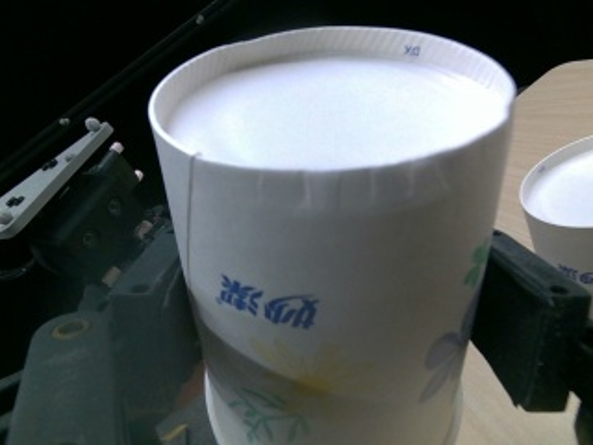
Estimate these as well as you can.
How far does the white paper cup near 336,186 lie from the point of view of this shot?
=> roughly 51 mm
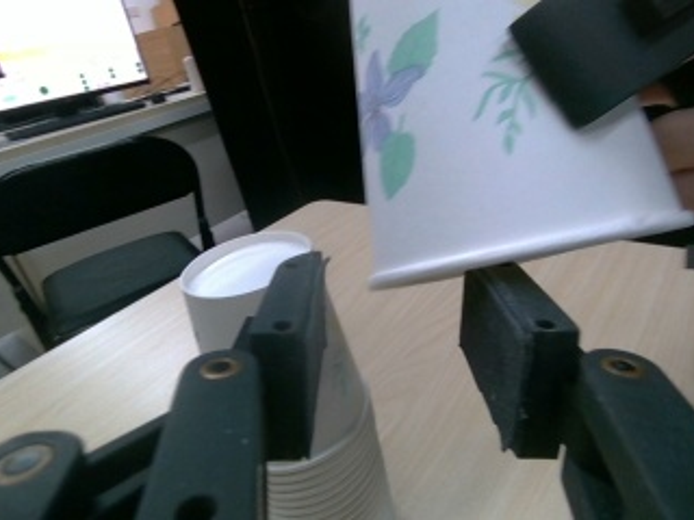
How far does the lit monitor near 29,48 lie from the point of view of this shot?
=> roughly 1585 mm
